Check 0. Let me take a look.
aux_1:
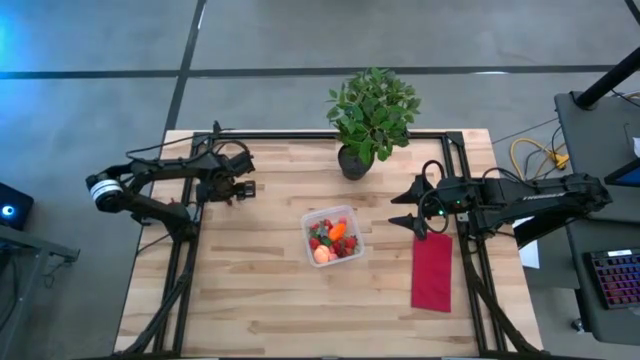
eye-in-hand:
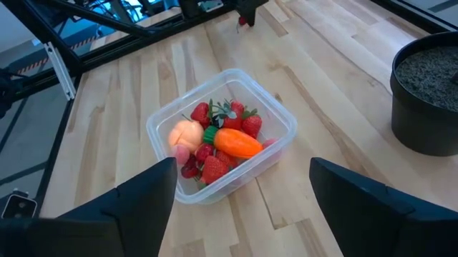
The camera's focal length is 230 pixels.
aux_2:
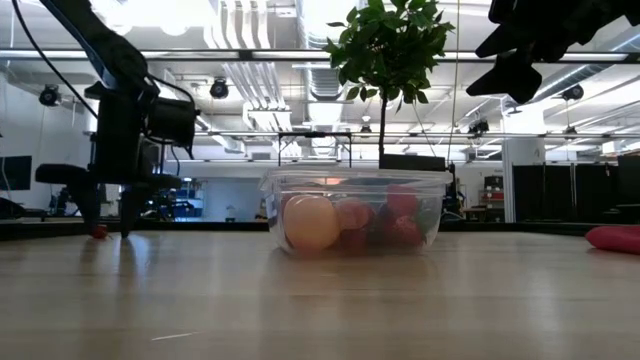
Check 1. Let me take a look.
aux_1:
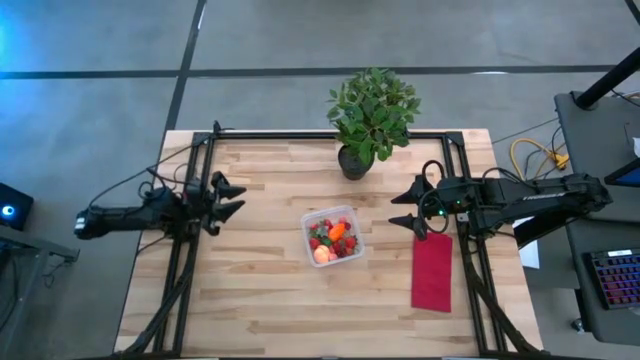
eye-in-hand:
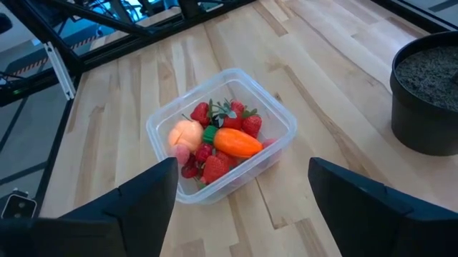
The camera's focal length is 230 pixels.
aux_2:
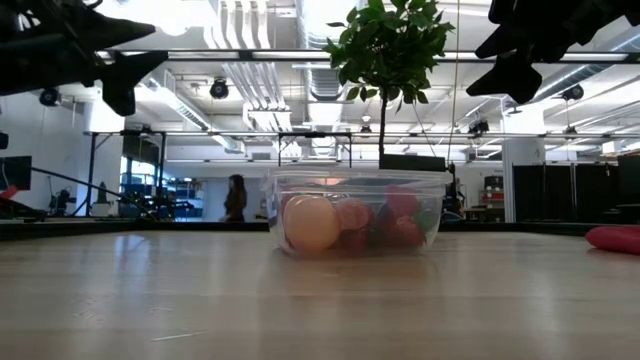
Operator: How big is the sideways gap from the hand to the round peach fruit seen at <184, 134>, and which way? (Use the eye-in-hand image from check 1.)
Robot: left by 7.5 cm
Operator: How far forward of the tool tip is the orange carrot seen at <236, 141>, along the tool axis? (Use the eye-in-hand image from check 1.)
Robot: about 19.6 cm
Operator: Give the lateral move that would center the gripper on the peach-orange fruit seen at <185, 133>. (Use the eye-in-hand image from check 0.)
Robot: left by 7.4 cm
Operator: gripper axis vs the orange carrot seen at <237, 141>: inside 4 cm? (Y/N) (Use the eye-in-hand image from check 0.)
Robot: N
